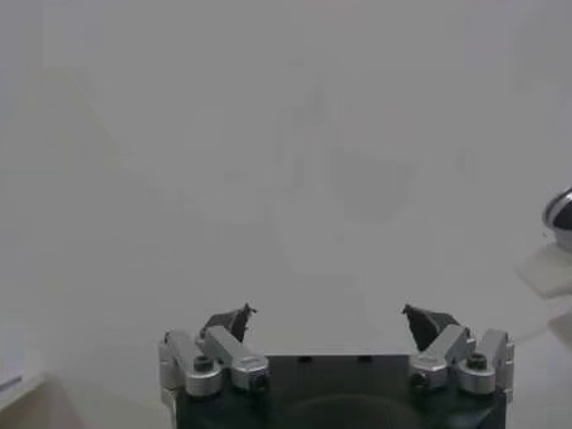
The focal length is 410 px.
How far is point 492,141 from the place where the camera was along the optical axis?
1.862ft

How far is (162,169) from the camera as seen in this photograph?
587mm

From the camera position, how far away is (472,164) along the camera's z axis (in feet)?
1.88

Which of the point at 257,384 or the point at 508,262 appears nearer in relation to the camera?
the point at 257,384

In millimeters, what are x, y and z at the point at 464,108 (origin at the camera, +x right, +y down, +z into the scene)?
(249, -147, 564)

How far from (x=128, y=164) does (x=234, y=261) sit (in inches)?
7.85

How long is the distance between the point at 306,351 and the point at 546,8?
0.58m

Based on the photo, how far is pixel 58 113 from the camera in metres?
0.58

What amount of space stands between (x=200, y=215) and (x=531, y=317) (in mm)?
510

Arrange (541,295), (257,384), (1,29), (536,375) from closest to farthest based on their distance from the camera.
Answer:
(257,384), (541,295), (536,375), (1,29)

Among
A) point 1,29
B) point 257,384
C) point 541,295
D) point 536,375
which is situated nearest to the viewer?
point 257,384

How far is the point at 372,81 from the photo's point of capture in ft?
1.85

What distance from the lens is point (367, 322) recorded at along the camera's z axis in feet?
1.98

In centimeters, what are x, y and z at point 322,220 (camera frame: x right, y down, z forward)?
(5.3, 0.9, 58.7)

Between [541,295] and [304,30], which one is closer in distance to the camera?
[541,295]

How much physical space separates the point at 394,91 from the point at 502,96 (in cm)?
15.2

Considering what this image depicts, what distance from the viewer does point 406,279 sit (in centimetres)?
59.4

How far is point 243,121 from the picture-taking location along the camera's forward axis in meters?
0.58

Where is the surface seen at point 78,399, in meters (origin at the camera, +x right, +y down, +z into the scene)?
(-0.308, 0.274, 0.622)

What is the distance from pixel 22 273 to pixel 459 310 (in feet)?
2.09

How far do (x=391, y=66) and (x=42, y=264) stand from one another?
565 millimetres

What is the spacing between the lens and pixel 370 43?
0.56 metres
